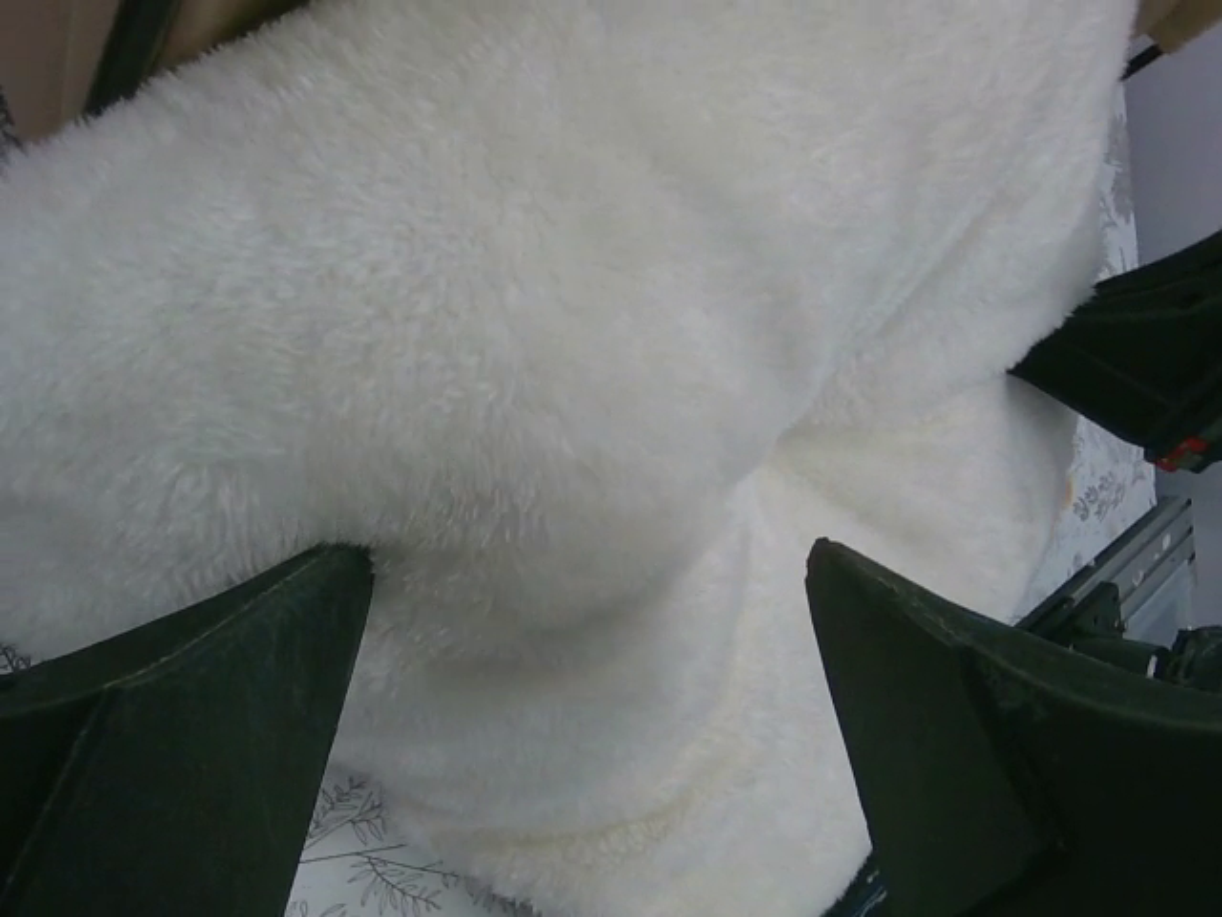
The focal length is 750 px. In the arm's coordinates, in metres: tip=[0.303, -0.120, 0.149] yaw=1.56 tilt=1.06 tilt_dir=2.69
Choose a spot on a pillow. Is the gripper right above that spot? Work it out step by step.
Pillow: pixel (573, 287)
Where the gripper would land: (589, 555)
Error right in the picture ≈ -0.015 m
Error up in the picture ≈ 0.049 m
Picture right, in the arm's axes = (cos(yaw), sin(yaw)) = (cos(1.56), sin(1.56)) = (0.011, 1.000)
Picture up, in the arm's axes = (-sin(yaw), cos(yaw)) = (-1.000, 0.011)
Move = error right · picture right + error up · picture up = -0.015 · (0.011, 1.000) + 0.049 · (-1.000, 0.011) = (-0.049, -0.014) m
Target = tip + move = (0.303, -0.120) + (-0.049, -0.014) = (0.254, -0.134) m
Distance to move = √((-0.049)² + (-0.014)²) = 0.051 m
Lined up (within 0.02 m)? 0.051 ≥ 0.02, so no
